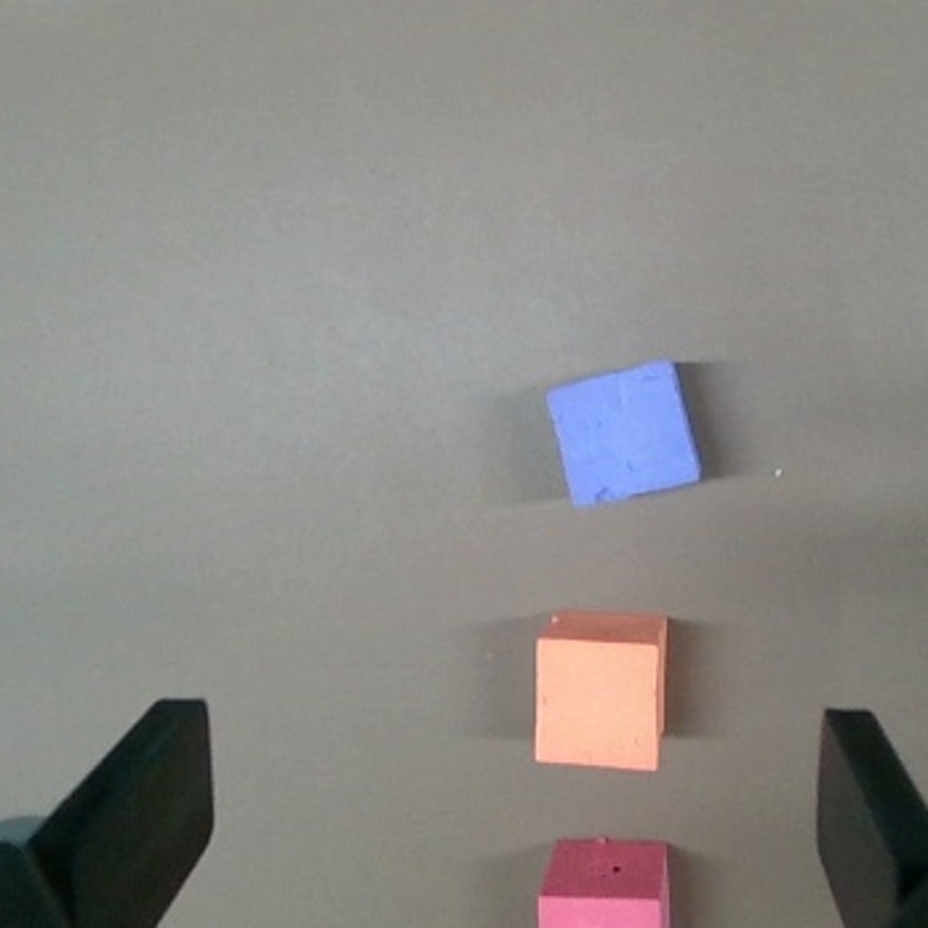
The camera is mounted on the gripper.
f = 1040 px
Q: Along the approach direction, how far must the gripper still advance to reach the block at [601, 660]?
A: about 316 mm
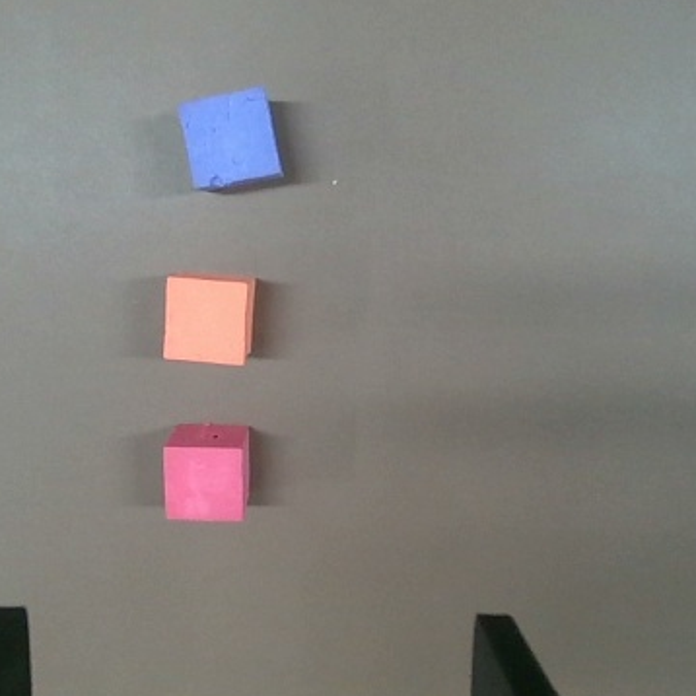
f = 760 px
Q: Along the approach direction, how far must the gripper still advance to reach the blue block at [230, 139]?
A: about 374 mm
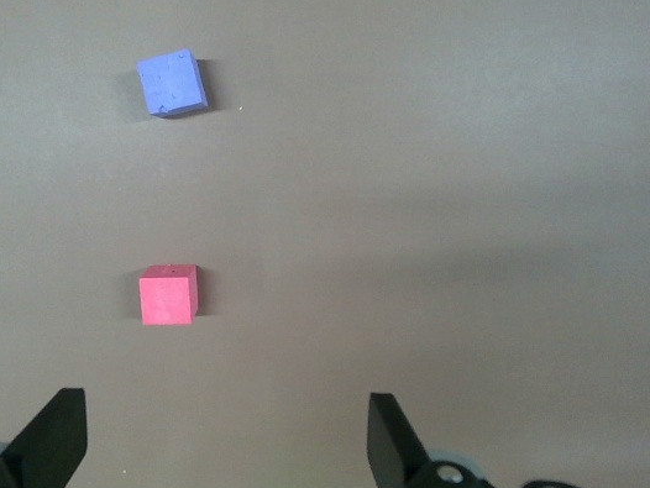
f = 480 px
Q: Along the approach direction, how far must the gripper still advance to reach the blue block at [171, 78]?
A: about 384 mm
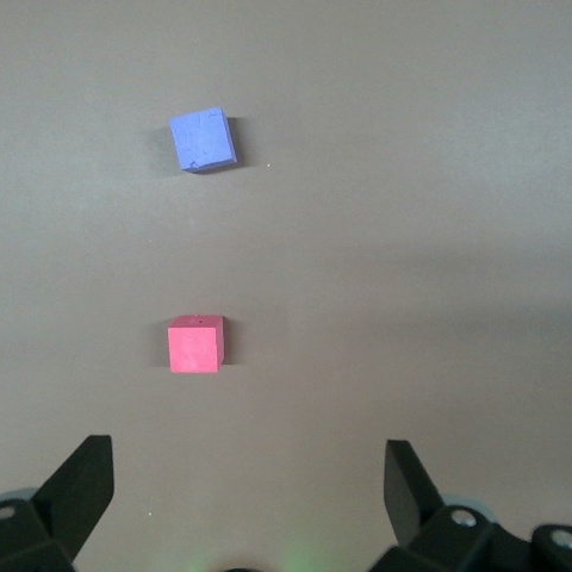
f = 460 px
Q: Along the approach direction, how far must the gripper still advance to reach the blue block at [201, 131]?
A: about 382 mm
